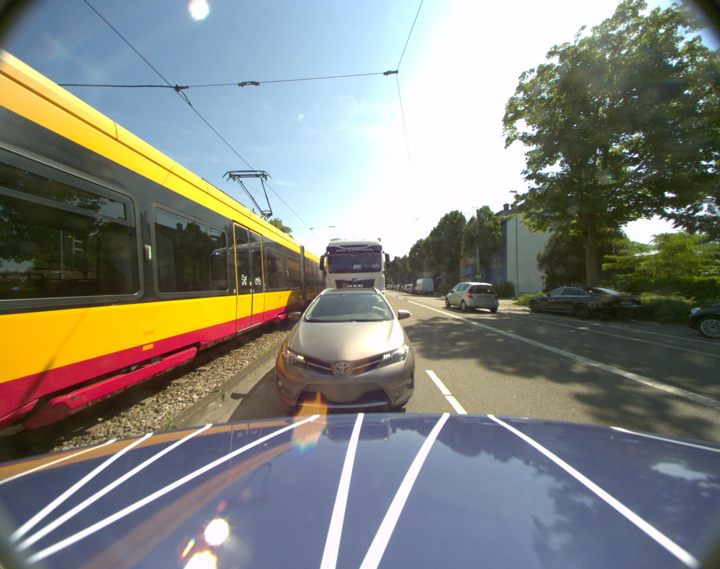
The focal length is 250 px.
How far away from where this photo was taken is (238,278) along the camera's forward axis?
6.74 m

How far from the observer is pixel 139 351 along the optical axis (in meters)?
3.10

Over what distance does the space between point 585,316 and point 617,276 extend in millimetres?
8820

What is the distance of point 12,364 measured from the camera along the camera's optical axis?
6.48 ft

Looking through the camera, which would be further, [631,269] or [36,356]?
[631,269]

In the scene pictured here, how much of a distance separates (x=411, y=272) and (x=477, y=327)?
63114 millimetres

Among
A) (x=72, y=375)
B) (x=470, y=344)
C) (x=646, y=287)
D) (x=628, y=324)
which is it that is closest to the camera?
(x=72, y=375)

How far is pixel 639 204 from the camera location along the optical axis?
496 inches

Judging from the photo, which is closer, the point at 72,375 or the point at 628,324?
the point at 72,375

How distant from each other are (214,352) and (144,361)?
70.7 inches

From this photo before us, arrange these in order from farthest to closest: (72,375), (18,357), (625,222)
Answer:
1. (625,222)
2. (72,375)
3. (18,357)

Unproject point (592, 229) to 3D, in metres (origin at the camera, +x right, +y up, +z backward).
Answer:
(13.14, 3.28, -14.36)

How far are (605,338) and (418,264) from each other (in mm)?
56274

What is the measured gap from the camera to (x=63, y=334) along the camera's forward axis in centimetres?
230

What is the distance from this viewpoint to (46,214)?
12.6 feet

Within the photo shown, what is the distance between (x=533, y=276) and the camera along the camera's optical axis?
3090 cm

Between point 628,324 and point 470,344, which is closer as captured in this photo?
point 470,344

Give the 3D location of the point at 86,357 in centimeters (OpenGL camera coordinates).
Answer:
(-273, -70, -251)

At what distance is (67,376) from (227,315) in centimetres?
274

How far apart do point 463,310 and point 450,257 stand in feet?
89.2

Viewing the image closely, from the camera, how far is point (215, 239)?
478 cm

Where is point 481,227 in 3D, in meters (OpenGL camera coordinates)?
(14.26, 7.13, -30.06)

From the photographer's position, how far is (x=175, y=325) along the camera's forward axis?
368cm
